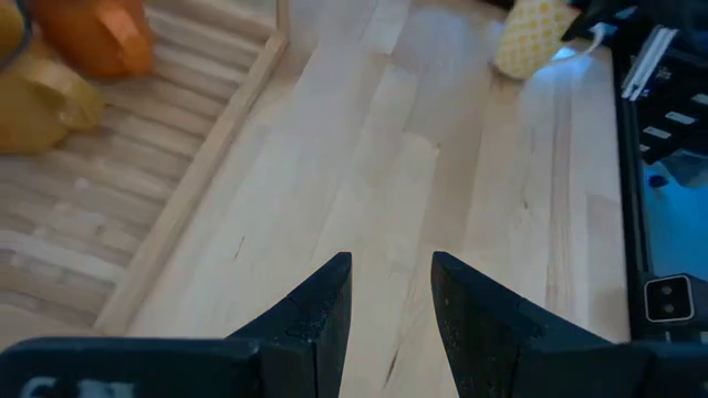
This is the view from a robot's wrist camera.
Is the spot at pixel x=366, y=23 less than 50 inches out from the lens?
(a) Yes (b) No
(a) Yes
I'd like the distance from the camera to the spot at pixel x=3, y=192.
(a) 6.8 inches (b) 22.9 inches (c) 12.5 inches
(c) 12.5 inches
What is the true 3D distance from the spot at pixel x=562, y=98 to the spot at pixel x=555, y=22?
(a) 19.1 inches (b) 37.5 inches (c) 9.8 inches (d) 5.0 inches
(d) 5.0 inches
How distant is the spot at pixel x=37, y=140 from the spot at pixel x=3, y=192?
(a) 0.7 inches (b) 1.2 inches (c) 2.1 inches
(c) 2.1 inches
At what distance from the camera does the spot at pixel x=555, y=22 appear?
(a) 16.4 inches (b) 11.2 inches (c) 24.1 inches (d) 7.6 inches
(a) 16.4 inches
